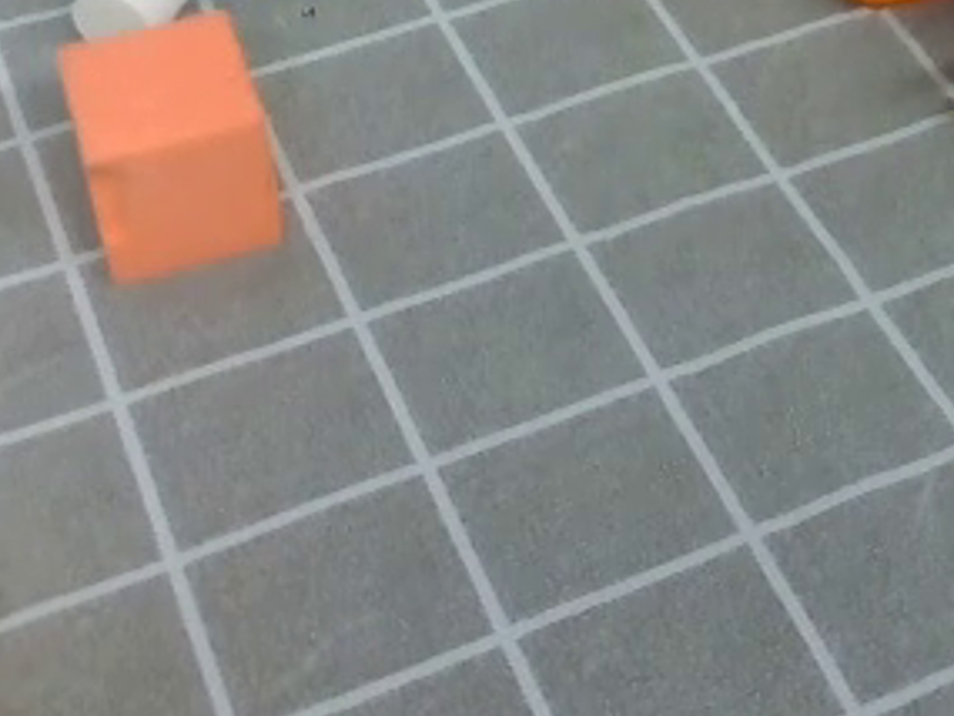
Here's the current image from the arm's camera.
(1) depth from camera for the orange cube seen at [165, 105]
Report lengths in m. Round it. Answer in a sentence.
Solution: The range from the camera to the orange cube seen at [165, 105] is 0.41 metres.
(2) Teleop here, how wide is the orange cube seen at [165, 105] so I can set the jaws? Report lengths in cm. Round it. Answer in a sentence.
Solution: The true width of the orange cube seen at [165, 105] is 4 centimetres.
